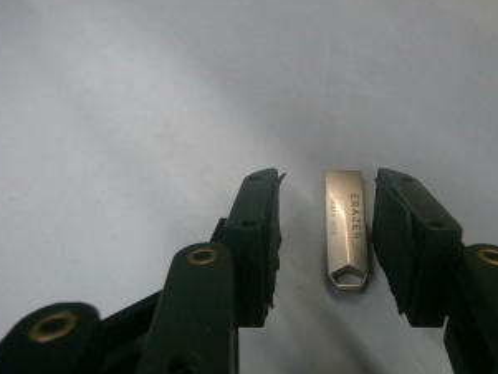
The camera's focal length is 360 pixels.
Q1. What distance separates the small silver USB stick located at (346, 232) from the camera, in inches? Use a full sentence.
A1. The camera sees the small silver USB stick located at (346, 232) at a depth of 4 in.

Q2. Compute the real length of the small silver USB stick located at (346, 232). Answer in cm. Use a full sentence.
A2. End to end, the small silver USB stick located at (346, 232) spans about 3 cm.

